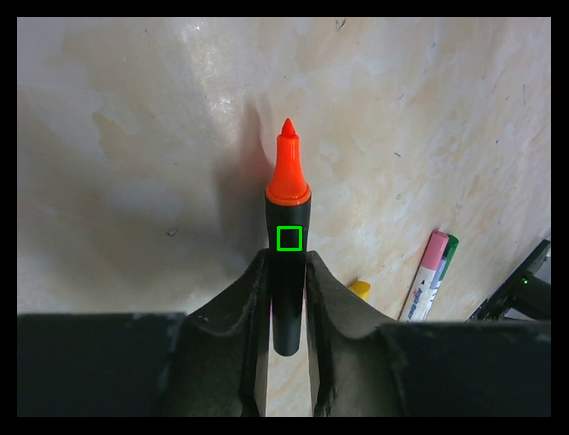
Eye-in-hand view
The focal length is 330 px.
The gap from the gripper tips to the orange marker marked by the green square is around 3.4 cm.
